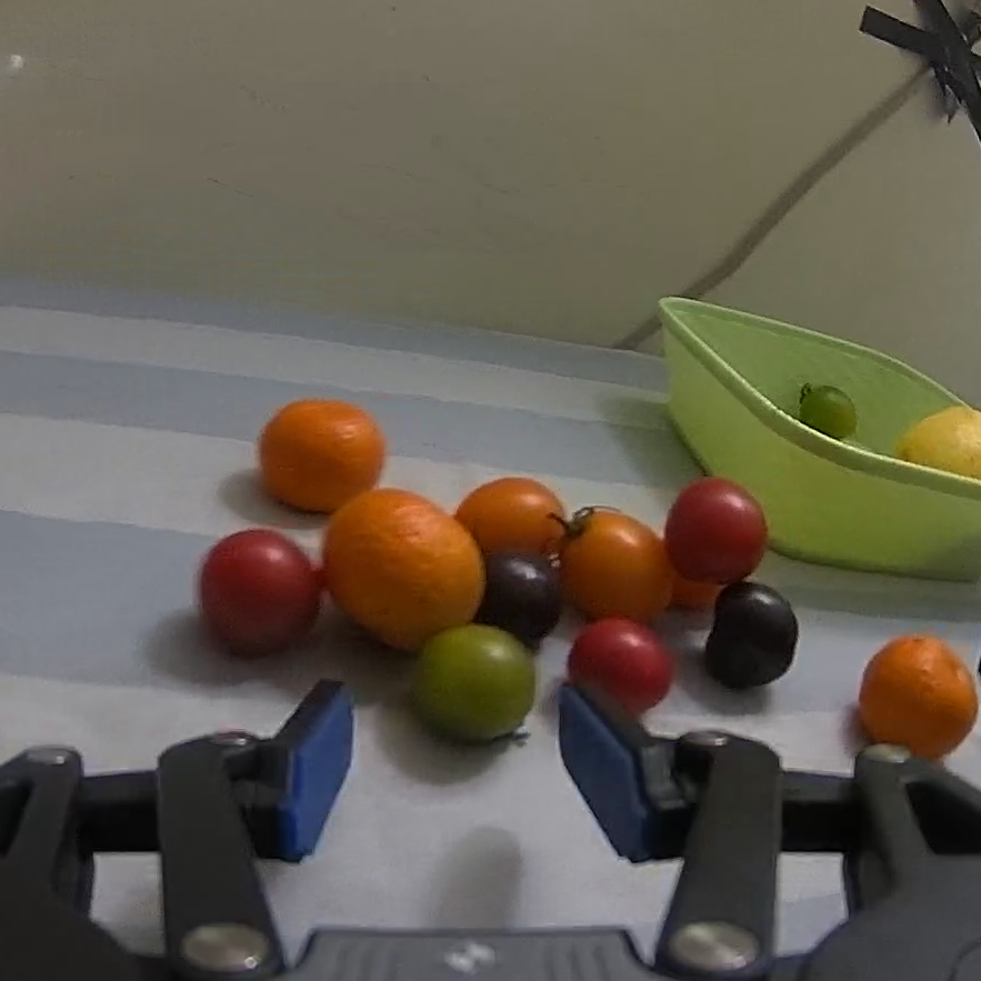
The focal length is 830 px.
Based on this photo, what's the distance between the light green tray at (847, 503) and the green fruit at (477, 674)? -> Approximately 17 cm.
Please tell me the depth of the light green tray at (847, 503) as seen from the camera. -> Approximately 28 cm.
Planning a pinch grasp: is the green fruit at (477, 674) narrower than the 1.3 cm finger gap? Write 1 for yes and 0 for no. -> 0
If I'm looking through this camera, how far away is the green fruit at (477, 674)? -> Approximately 18 cm.
